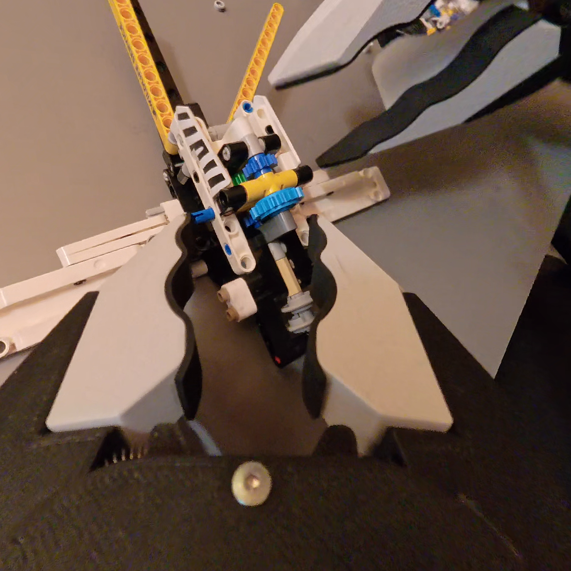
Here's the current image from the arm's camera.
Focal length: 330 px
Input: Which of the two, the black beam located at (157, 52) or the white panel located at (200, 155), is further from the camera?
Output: the black beam
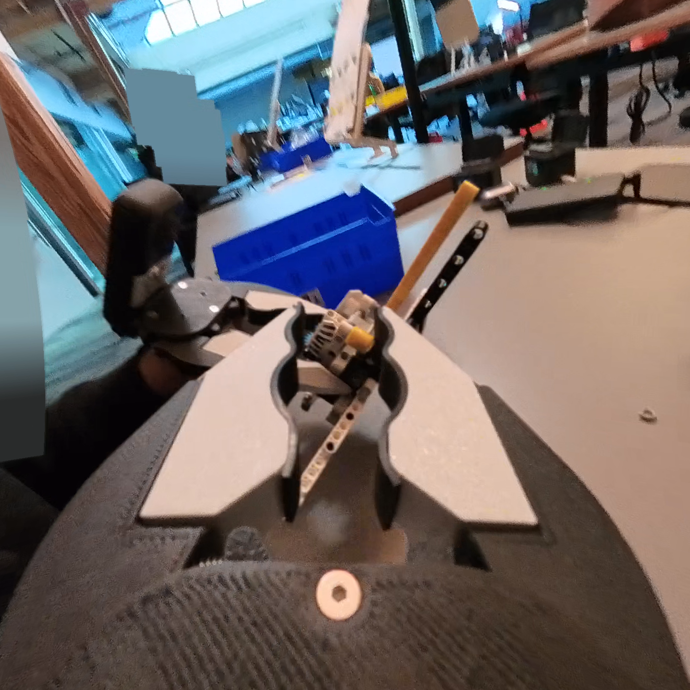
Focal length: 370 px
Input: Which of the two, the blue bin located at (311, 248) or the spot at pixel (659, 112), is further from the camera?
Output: the spot at pixel (659, 112)
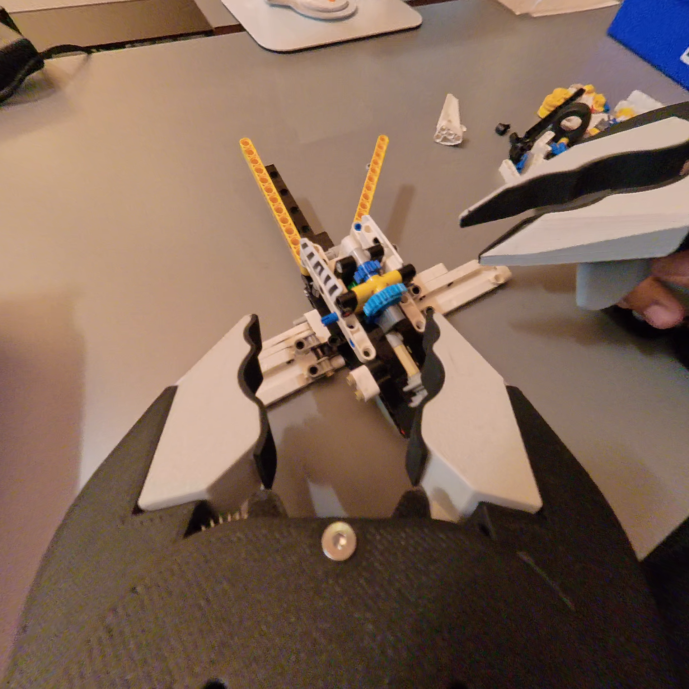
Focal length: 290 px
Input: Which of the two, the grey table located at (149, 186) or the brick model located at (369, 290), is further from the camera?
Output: the grey table
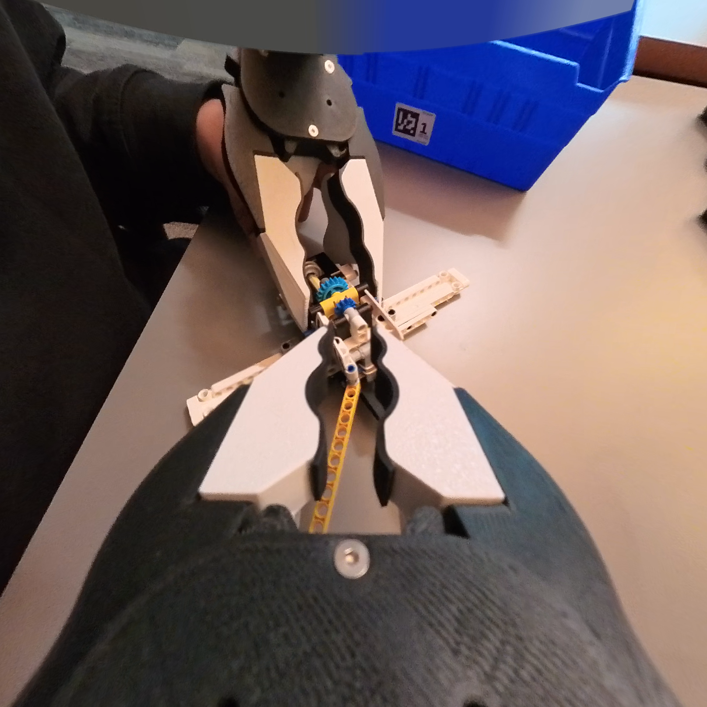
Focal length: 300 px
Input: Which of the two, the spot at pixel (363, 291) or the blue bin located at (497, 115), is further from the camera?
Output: the blue bin located at (497, 115)
